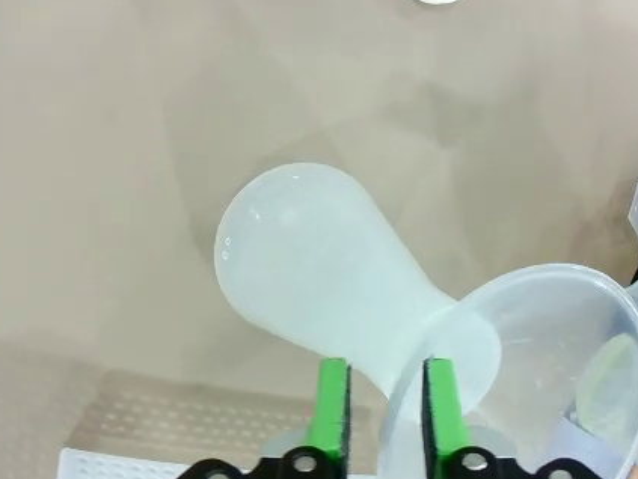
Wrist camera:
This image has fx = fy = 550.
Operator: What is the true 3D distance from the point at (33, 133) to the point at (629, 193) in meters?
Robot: around 0.483 m
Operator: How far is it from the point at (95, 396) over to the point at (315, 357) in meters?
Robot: around 0.149 m
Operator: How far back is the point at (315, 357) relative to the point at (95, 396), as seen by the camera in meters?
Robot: around 0.055 m
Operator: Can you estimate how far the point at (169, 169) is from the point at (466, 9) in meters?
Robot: around 0.219 m
